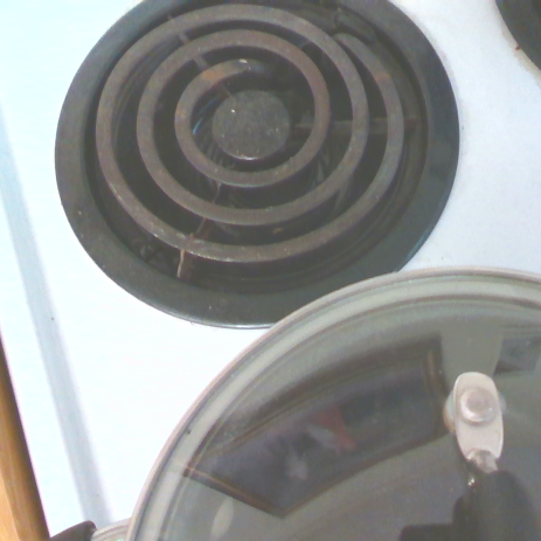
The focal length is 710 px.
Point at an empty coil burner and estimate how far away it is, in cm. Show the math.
Location: (255, 147)
Endpoints: (57, 162), (456, 162)
Apparent size = 456 - 57 = 399 px
Actual size ~ 17.7 cm
Depth = focal length * actual size / apparent size = 710 * 17.7 / 399 = 31.5 cm
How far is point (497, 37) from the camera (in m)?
0.339
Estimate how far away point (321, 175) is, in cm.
31.8
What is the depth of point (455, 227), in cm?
31.6
